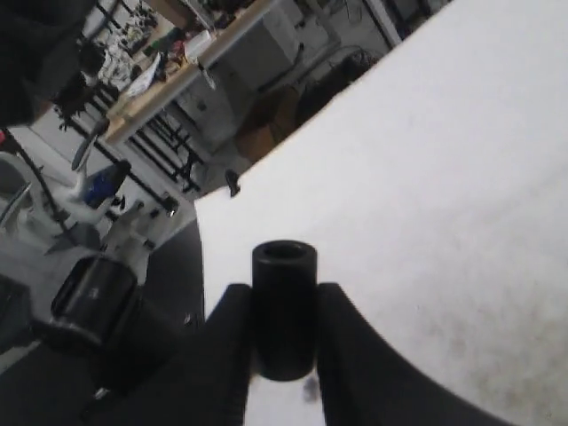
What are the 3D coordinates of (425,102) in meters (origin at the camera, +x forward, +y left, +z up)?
(0.581, -0.188, 0.120)

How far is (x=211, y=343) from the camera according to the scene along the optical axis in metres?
0.084

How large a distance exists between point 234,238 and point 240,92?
2795 millimetres

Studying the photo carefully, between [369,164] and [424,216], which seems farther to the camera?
[369,164]

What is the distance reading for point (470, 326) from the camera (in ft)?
1.140

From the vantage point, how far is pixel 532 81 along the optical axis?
0.484 m

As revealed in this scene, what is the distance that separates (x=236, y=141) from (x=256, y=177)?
59.44 inches

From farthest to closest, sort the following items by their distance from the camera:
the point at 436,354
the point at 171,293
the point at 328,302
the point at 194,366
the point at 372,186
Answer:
the point at 171,293
the point at 372,186
the point at 436,354
the point at 328,302
the point at 194,366

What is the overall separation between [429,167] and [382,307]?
177 mm

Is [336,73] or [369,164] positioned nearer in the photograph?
[369,164]

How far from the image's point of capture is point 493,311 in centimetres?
34.5

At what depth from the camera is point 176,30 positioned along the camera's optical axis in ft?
6.678

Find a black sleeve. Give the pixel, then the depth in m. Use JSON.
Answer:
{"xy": [286, 306], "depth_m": 0.108}

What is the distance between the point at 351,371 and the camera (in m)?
0.076

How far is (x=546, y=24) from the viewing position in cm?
53.2

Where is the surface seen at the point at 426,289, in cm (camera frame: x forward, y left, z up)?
(39.3, -12.8, -8.7)

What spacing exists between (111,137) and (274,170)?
1.280 metres

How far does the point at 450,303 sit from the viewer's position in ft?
1.215
